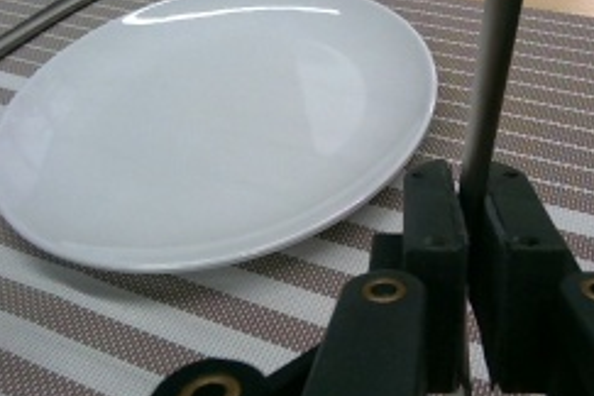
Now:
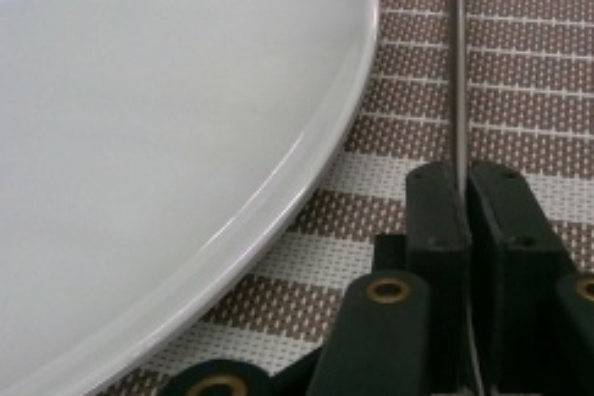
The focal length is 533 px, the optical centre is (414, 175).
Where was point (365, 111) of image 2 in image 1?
[419, 151]
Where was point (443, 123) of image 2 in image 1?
[461, 163]
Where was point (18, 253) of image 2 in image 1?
[231, 193]
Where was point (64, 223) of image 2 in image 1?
[255, 183]
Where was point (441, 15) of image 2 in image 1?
[469, 107]
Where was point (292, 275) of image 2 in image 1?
[370, 224]
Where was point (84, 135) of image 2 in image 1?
[266, 142]
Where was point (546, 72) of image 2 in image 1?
[523, 145]
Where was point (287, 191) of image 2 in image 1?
[378, 177]
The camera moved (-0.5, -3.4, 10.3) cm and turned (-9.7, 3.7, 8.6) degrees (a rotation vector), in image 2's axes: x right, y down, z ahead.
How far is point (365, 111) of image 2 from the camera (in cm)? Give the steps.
Match in image 1: (419, 151)
Lens distortion: small
Corrected for the turn = (419, 151) rotated by (9.7, -3.7, -8.6) degrees = (374, 61)
Shift in y = 61 - 111 = -50 px
Pixels from centre = 61 - 175 = -114 px
Depth = (focal length · move down - pixels from centre · move ahead) / shift = (533 · (-3.4) - (-114) · 10.3) / (-50) = (-1812.2 - (-1174.2)) / (-50) = -638 / (-50) = 12.8 cm
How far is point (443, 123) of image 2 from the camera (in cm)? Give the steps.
Match in image 1: (461, 163)
Lens distortion: small
Corrected for the turn = (461, 163) rotated by (9.7, -3.7, -8.6) degrees = (418, 68)
Shift in y = 68 - 123 = -55 px
Pixels from centre = 68 - 175 = -107 px
Depth = (focal length · move down - pixels from centre · move ahead) / shift = (533 · (-3.4) - (-107) · 10.3) / (-55) = (-1812.2 - (-1102.1)) / (-55) = -710.1 / (-55) = 12.9 cm
